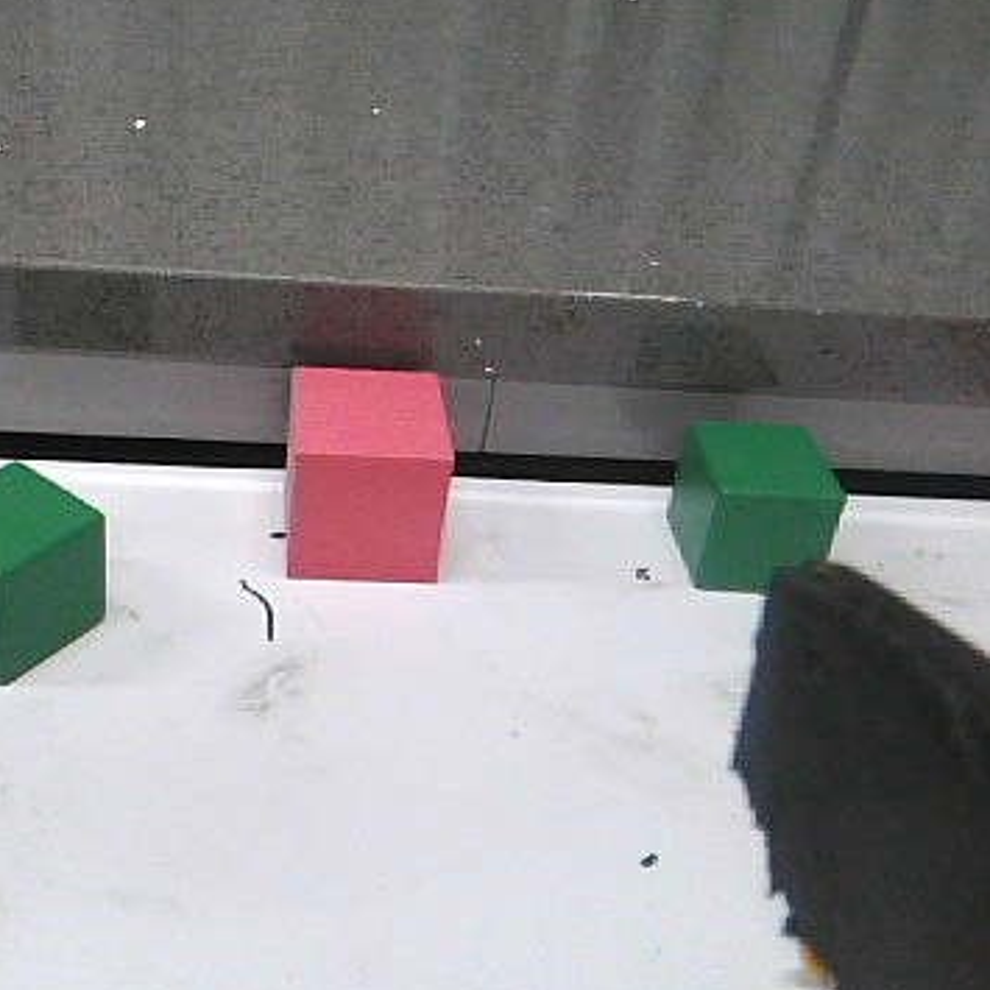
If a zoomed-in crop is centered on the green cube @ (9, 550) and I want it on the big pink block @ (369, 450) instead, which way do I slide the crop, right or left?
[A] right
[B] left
A
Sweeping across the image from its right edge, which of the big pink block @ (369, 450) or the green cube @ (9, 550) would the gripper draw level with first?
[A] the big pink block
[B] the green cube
A
